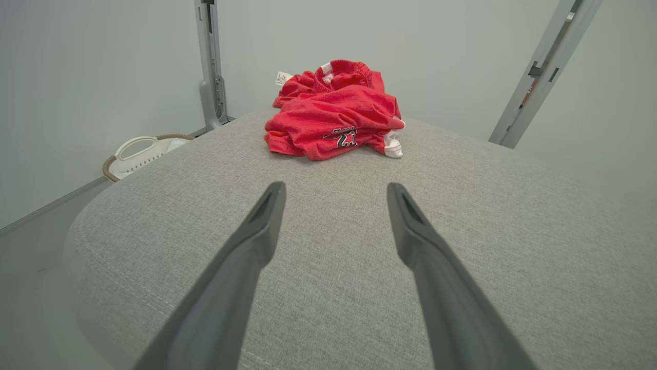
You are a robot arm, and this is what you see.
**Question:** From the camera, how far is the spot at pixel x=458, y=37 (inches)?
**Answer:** about 25.6 in

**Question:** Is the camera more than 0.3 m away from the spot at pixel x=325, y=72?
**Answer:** yes

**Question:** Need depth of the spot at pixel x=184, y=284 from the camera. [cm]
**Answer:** about 19.6 cm

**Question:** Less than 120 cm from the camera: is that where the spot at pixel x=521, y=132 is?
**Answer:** yes

